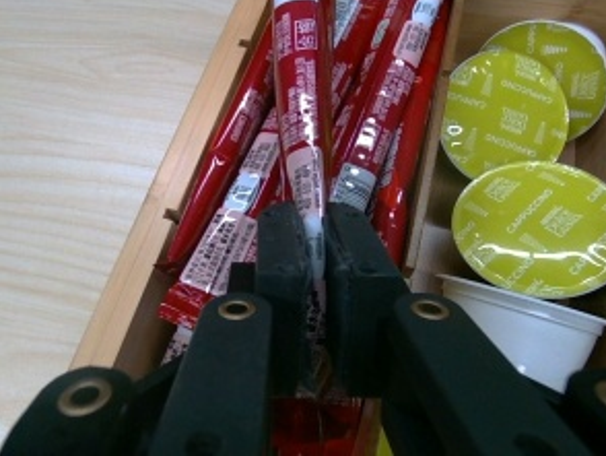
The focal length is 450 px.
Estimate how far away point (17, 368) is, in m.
0.198
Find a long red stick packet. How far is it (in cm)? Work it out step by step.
Position in the image: (398, 58)
Edges: (377, 74), (412, 87)
Size in the image = √((412 − 377)² + (87 − 74)²) = 37 px
Physical size ≈ 1.2 cm
Depth = focal length × physical size / size in the image = 450 × 1.2 / 37 = 14.6 cm
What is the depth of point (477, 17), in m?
0.195
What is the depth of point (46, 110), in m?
0.261
